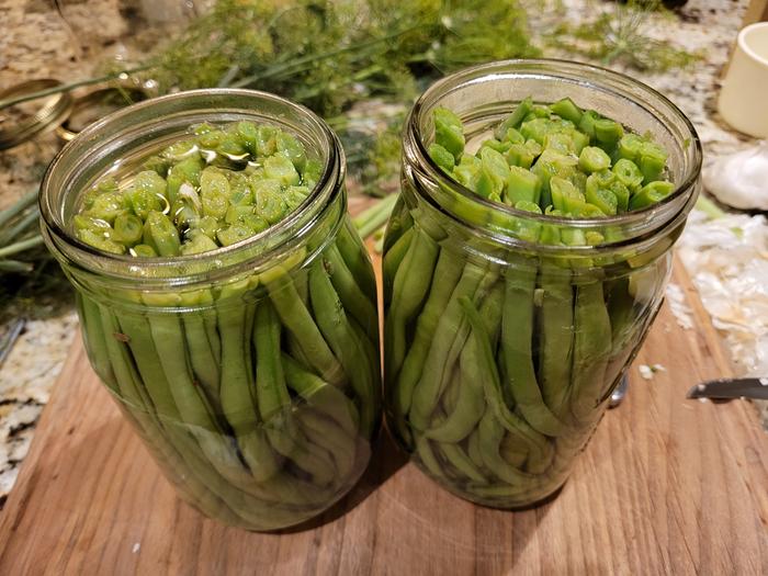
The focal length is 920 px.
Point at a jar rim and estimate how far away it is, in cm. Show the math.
Pixel: (211, 257)
Edges: (42, 213), (345, 162)
Apparent size = √((345 − 42)² + (213 − 162)²) = 307 px
Real size ≈ 9.1 cm
Depth = focal length × real size ÷ apparent size = 920 × 9.1 ÷ 307 = 27.3 cm
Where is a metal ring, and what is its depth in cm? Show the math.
Pixel: (96, 99)
Edges: (56, 127), (140, 88)
Apparent size = √((140 − 56)² + (127 − 88)²) = 93 px
Real size ≈ 6.0 cm
Depth = focal length × real size ÷ apparent size = 920 × 6.0 ÷ 93 = 59.4 cm
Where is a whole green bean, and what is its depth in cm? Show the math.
Pixel: (497, 399)
Edges: (460, 301), (541, 470)
Apparent size = √((541 − 460)² + (470 − 301)²) = 187 px
Real size ≈ 6.3 cm
Depth = focal length × real size ÷ apparent size = 920 × 6.3 ÷ 187 = 31.0 cm
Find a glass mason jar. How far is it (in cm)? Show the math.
Pixel: (518, 291)
Edges: (469, 498), (577, 64)
Apparent size = √((577 − 469)² + (498 − 64)²) = 447 px
Real size ≈ 14.6 cm
Depth = focal length × real size ÷ apparent size = 920 × 14.6 ÷ 447 = 30.0 cm
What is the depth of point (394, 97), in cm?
62.4
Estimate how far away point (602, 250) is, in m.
0.265
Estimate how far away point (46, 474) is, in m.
0.379
